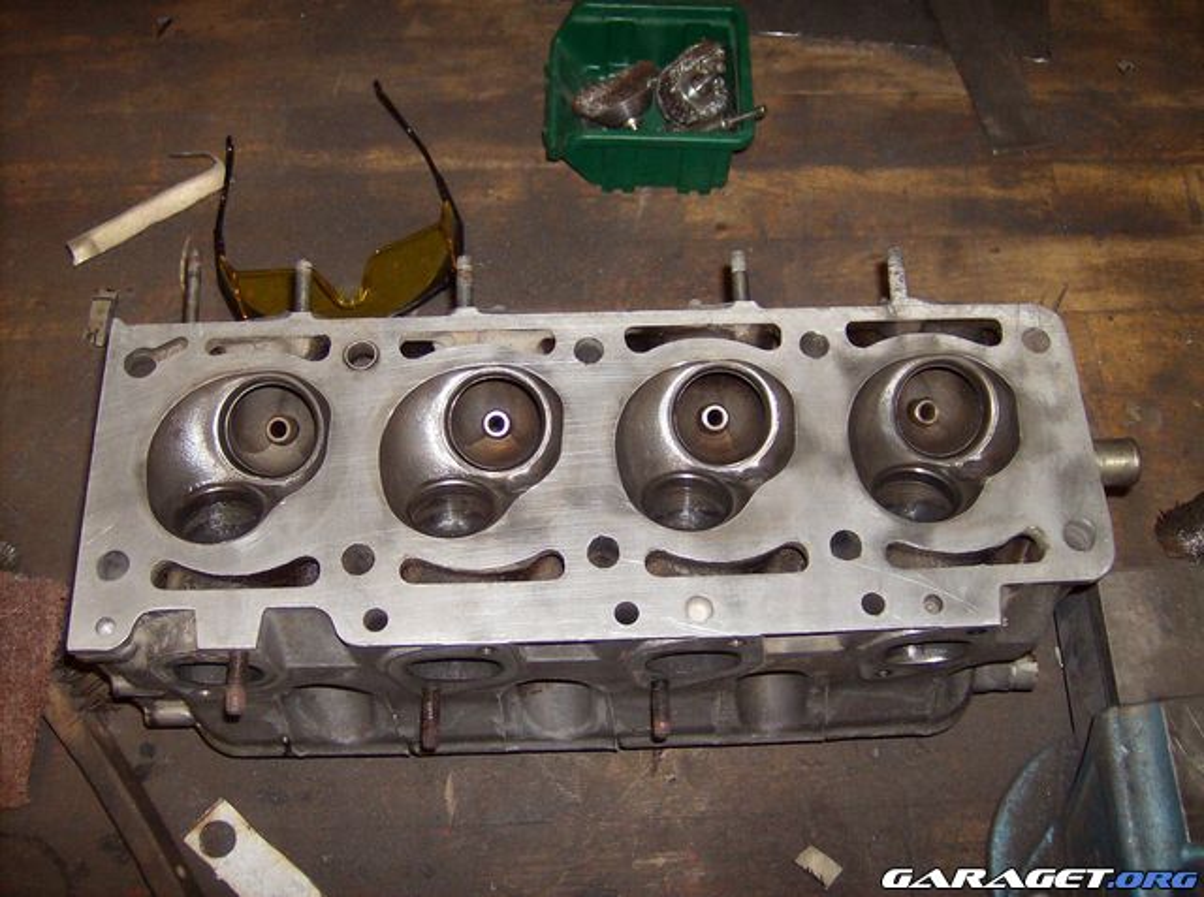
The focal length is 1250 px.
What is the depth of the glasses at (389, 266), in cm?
67.6
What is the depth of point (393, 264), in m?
0.652
